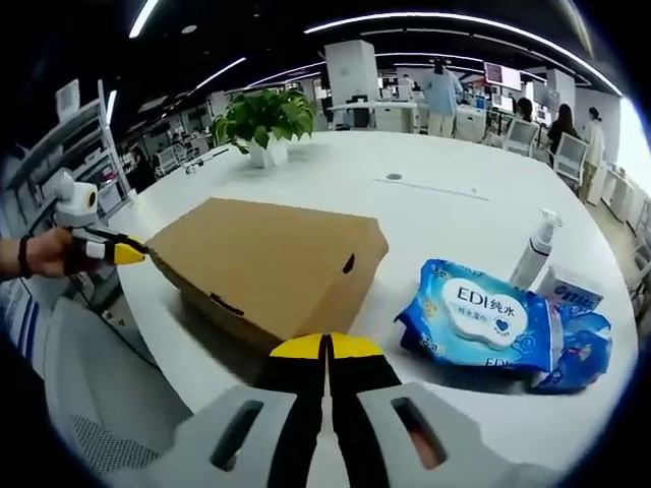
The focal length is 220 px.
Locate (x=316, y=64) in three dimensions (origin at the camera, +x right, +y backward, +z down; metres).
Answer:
(-0.258, -4.367, -4.787)

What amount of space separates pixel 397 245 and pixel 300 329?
0.232 m

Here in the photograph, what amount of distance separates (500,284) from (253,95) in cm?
73.4

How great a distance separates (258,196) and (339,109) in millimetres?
3456

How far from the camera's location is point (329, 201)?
0.452 metres

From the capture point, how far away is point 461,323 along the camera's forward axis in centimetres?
15.7

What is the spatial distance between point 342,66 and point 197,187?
507.7cm

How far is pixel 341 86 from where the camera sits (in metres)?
4.202

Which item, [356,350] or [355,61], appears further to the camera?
[355,61]

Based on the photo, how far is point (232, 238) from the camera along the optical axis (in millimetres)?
213

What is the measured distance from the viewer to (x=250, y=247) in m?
0.193

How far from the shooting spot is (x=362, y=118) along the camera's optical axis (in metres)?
3.882

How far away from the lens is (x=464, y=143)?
2.385 ft

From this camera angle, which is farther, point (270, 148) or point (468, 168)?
point (270, 148)

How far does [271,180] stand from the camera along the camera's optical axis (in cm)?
61.4

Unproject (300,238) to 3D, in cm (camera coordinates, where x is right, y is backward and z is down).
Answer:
(-2.3, -19.3, -0.2)

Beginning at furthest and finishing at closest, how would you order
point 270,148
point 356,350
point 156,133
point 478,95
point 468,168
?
point 156,133 → point 478,95 → point 270,148 → point 468,168 → point 356,350

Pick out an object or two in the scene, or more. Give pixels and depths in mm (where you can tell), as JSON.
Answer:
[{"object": "grey chair", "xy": [92, 406]}, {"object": "spray bottle", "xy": [537, 250]}, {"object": "box", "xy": [270, 264], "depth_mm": 171}, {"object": "small white carton", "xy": [575, 290]}]
